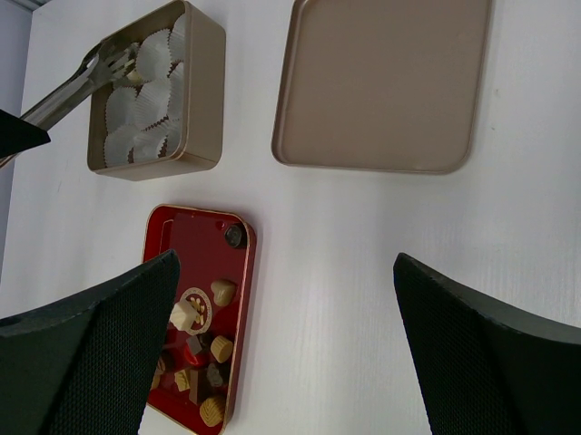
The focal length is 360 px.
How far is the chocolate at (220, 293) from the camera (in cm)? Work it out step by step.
True size ≈ 2.7 cm
Edges: (215, 303), (227, 280)
Apparent size = √((227 − 215)² + (303 − 280)²) = 26 px
Distance from the camera = focal length × true size / apparent size = 360 × 2.7 / 26 = 37.4 cm
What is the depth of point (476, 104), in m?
0.28
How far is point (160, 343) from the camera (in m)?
0.13
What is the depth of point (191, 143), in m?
0.38
